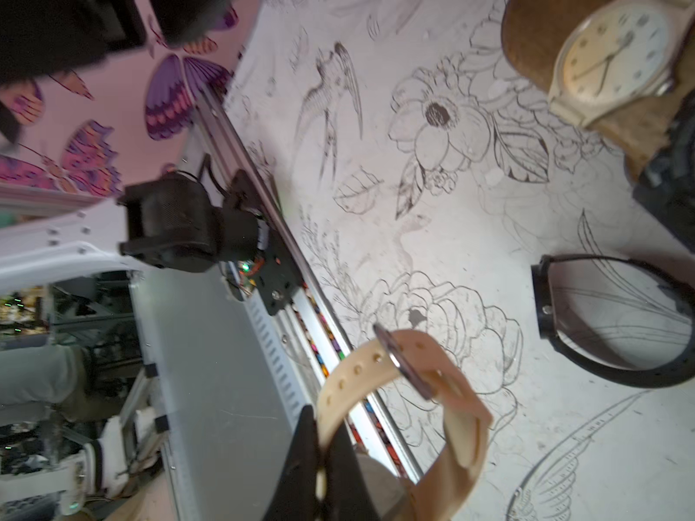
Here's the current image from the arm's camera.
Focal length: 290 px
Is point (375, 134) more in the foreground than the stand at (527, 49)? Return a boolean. False
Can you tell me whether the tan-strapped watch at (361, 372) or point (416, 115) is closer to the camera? The tan-strapped watch at (361, 372)
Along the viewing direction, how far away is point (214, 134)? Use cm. 46.9 cm
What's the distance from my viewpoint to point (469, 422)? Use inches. 3.7 in
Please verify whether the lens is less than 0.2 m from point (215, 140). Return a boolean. False
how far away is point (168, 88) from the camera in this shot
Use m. 0.474 m
